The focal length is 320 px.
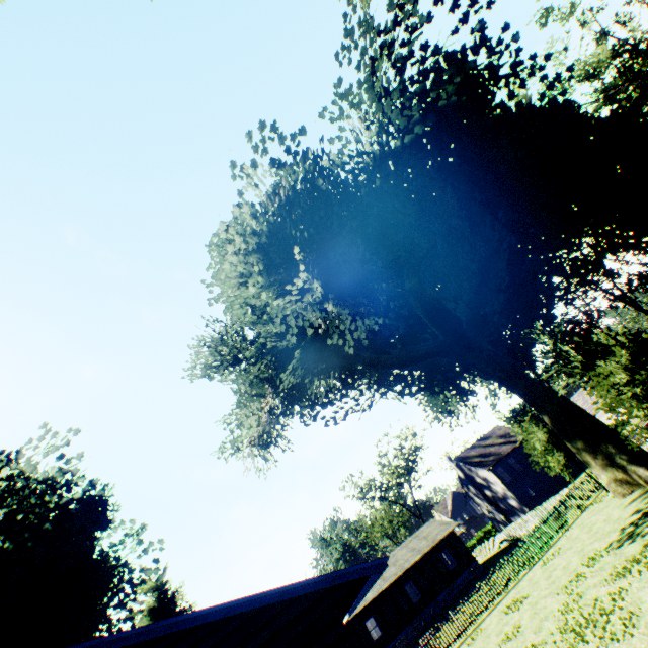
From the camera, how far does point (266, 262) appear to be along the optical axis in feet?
56.3

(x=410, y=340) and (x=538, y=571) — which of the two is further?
(x=410, y=340)

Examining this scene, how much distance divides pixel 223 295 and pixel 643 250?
103ft

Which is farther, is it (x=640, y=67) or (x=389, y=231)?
(x=640, y=67)

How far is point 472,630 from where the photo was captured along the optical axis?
19344 millimetres

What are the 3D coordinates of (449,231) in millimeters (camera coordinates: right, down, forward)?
(8316, -6161, 21547)

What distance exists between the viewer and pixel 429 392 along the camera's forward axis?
3231cm

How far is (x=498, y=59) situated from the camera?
14477mm

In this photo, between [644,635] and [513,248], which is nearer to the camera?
[644,635]

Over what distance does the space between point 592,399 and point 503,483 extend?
95.0ft

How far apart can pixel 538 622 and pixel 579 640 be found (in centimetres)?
427

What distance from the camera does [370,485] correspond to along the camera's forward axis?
59469mm

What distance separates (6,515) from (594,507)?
32368mm

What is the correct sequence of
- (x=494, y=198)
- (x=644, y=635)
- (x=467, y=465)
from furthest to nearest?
(x=467, y=465), (x=494, y=198), (x=644, y=635)

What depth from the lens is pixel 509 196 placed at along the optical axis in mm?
19375

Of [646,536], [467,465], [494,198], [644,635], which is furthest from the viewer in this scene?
[467,465]

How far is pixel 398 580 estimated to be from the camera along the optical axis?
3316cm

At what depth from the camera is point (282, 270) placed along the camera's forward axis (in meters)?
18.7

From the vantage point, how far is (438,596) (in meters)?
32.2

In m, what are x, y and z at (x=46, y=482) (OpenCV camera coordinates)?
(-11.21, 6.39, 13.06)

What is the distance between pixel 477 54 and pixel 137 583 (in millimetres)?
35107

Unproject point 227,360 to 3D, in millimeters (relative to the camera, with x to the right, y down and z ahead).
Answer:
(-8132, 3108, 27250)

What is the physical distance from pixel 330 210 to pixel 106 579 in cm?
2392
